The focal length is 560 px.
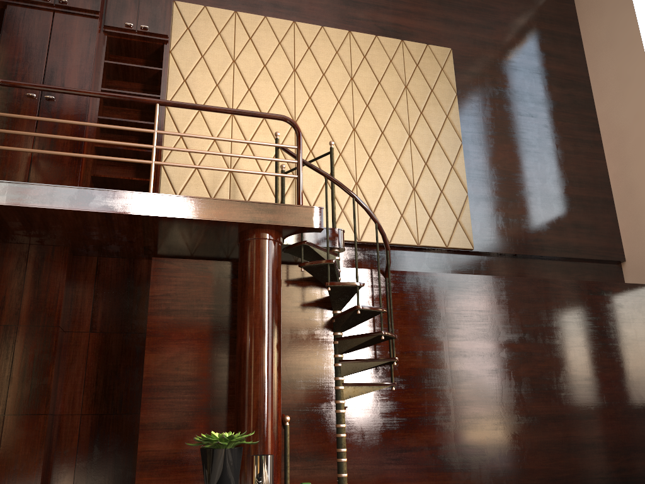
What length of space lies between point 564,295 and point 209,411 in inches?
126

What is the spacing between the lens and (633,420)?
15.6 ft

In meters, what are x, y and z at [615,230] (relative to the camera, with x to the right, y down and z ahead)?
(3.21, -0.13, 6.13)

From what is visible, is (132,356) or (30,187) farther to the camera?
(132,356)

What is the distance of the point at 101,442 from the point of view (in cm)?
412

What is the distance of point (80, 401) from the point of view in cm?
416

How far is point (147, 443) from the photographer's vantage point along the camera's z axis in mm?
3696

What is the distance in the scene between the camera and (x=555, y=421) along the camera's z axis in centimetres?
456

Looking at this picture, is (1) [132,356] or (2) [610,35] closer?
(1) [132,356]

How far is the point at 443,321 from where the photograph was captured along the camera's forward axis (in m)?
4.57

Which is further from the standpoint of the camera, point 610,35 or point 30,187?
point 610,35

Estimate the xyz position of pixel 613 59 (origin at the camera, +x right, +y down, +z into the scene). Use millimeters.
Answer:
(3333, -2091, 6404)

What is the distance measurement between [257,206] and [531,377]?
2.68m

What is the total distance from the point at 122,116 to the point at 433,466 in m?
3.90

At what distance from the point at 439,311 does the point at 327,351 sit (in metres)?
1.02

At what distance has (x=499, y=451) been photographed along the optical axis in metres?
4.35

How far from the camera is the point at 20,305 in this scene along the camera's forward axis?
4.03m

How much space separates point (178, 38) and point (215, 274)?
254 cm

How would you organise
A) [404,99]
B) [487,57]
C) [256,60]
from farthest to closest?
[487,57] → [404,99] → [256,60]

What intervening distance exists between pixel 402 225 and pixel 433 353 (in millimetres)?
1406

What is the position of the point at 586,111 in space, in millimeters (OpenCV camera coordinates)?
(3097, -1536, 6563)

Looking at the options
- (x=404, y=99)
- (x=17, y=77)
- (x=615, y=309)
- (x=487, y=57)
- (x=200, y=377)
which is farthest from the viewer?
(x=487, y=57)

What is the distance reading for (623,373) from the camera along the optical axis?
489 centimetres
